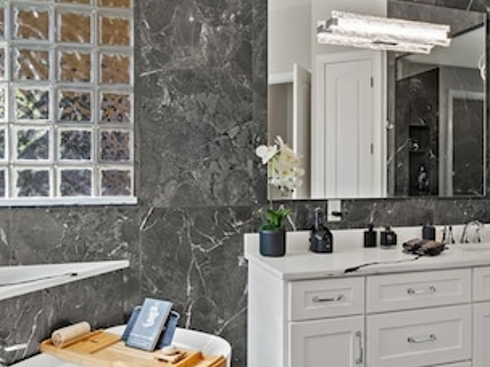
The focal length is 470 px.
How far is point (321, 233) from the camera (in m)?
2.45
